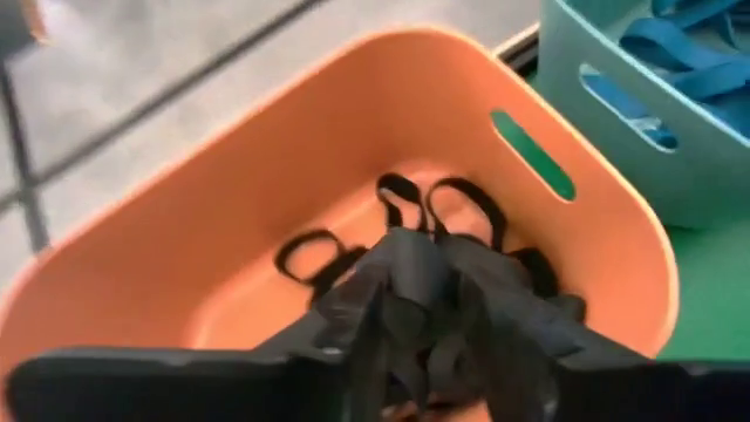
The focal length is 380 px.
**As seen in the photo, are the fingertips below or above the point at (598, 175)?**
below

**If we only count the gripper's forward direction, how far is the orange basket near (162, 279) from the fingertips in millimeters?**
117 millimeters

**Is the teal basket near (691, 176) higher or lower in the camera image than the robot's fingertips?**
higher

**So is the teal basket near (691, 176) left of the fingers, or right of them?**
right

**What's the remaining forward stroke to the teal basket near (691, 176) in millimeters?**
78 millimeters

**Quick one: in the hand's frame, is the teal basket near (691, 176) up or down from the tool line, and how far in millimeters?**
12 millimeters up

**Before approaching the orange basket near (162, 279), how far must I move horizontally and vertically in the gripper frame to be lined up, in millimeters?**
149 millimeters left, then 66 millimeters down

